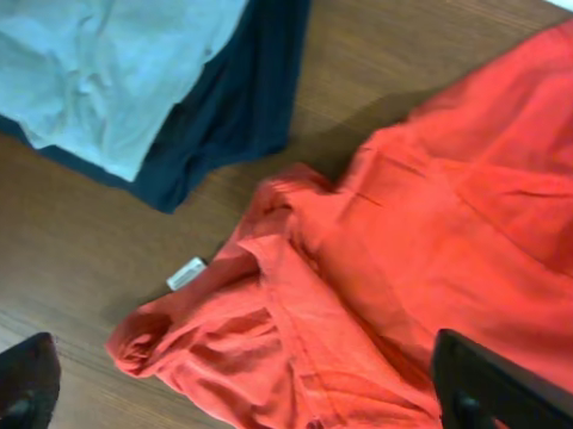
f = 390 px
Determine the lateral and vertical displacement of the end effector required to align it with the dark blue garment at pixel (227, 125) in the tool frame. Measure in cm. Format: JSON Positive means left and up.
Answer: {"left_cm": 1.6, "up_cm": 0.6}
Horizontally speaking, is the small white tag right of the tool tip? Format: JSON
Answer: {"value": false}
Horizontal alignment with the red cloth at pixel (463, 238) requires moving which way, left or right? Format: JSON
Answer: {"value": "right"}
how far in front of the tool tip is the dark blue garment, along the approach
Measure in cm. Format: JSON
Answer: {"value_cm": 21.5}
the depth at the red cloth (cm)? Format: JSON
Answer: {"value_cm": 30.1}
